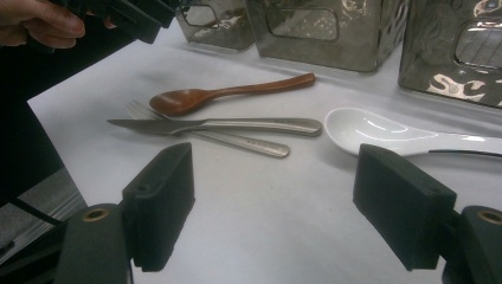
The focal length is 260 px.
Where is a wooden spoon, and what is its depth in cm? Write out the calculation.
Position in the image: (182, 101)
Edge pixels: (149, 106), (310, 86)
Apparent size = sqrt((310 - 149)^2 + (106 - 86)^2) = 162 px
Real size ≈ 17.4 cm
Depth = focal length * real size / apparent size = 260 * 17.4 / 162 = 27.9 cm
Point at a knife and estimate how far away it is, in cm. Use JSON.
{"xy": [218, 124], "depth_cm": 24.2}
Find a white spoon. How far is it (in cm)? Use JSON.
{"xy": [384, 133], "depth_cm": 18.4}
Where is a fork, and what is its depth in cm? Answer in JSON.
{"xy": [237, 142], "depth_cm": 22.7}
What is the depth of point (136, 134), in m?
0.29
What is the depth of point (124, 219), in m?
0.07
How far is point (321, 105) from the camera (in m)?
0.23
